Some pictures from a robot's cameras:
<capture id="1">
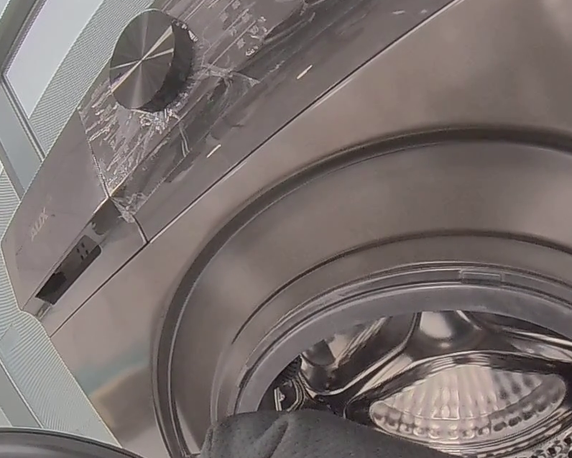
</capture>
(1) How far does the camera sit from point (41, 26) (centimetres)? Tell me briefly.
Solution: Maybe 126.0cm.
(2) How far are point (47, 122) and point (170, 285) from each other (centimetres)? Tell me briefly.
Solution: Estimated: 148.8cm.
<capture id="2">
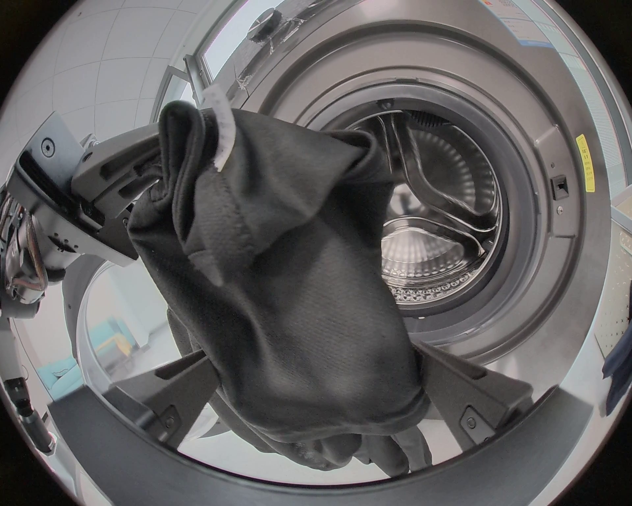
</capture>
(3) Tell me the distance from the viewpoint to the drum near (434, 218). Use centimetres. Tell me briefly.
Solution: Depth: 37.3cm.
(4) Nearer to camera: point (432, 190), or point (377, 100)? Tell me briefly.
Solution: Point (377, 100) is nearer.
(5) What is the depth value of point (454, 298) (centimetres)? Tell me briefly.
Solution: I'd say 20.9cm.
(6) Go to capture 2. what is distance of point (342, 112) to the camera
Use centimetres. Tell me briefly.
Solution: Roughly 14.2cm.
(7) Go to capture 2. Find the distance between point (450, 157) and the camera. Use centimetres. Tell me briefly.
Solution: Estimated at 30.6cm.
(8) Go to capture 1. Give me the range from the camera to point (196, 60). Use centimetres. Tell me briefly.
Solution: Somewhere near 19.3cm.
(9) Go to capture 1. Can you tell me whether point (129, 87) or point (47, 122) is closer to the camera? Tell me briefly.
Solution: Point (129, 87) is closer to the camera.
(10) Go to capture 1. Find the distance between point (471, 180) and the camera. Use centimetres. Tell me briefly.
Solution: I'd estimate 17.1cm.
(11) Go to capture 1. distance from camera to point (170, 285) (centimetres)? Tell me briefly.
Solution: Roughly 24.5cm.
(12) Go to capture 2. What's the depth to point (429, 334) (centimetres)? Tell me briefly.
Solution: I'd estimate 19.0cm.
